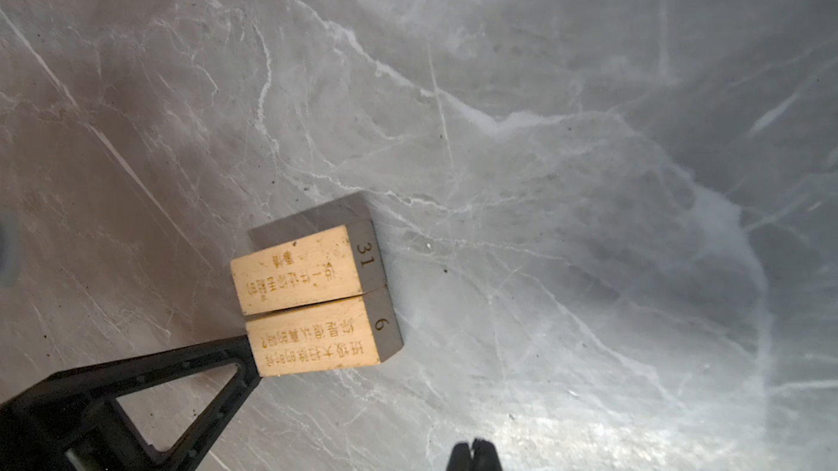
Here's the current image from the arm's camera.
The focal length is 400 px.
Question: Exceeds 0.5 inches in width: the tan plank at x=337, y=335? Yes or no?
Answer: yes

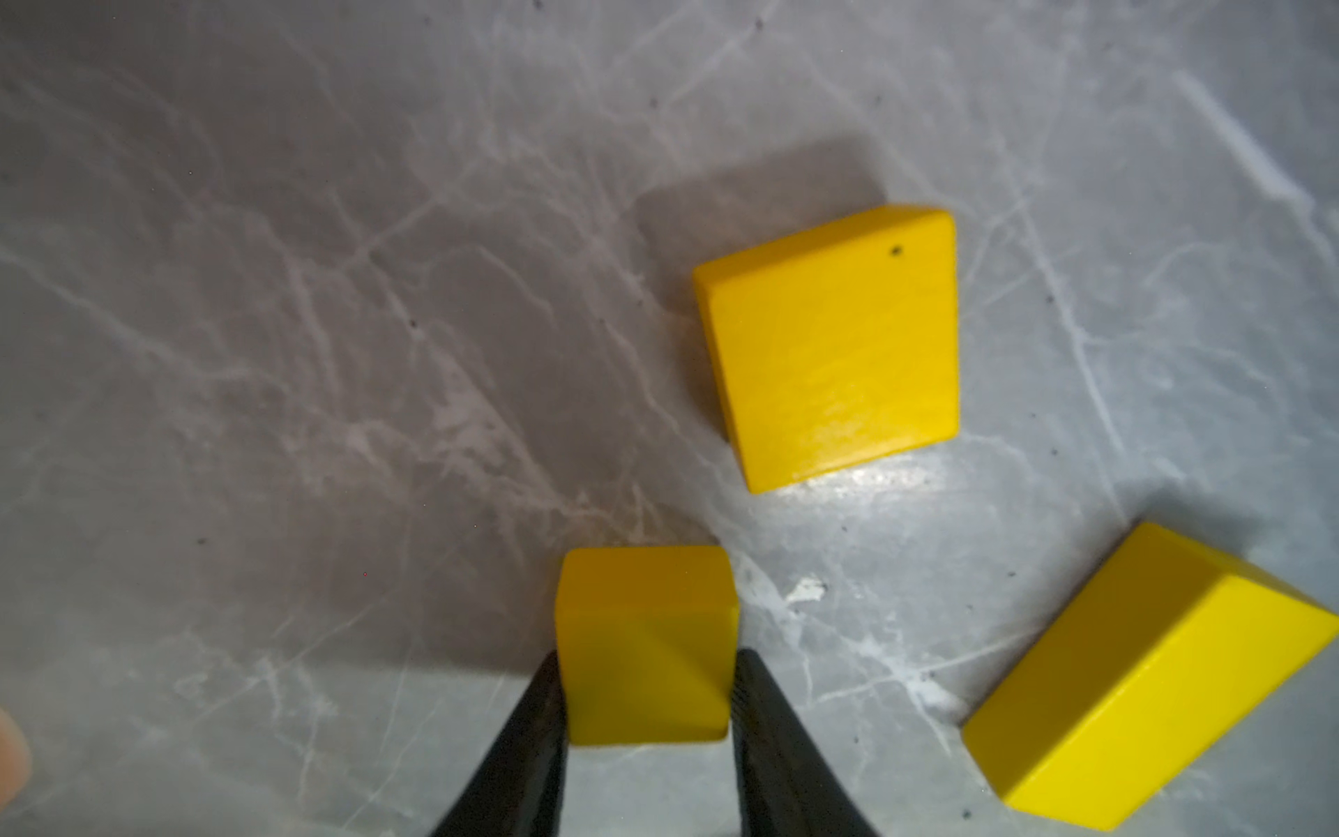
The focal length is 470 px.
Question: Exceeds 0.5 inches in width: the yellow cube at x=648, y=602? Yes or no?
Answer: yes

